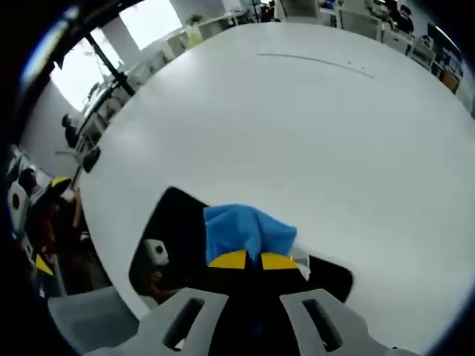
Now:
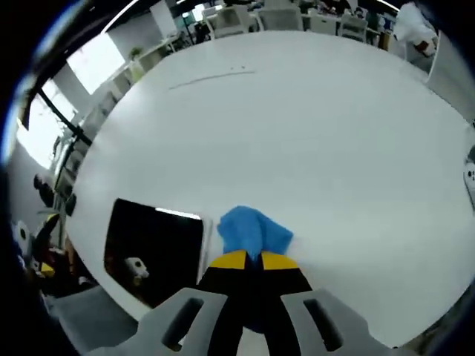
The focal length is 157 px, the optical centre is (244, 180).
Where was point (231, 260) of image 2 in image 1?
on the gripper
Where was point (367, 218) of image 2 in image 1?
out of view
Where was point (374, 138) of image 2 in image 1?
out of view
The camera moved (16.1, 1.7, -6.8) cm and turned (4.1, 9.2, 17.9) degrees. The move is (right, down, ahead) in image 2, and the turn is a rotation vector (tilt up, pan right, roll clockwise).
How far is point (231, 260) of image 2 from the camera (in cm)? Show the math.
Match in image 1: it moves with the camera, so can't triangulate
Depth ≈ 8.9 cm
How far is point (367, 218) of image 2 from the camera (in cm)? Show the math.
Match in image 1: out of view, so can't triangulate
Depth ≈ 13.6 cm
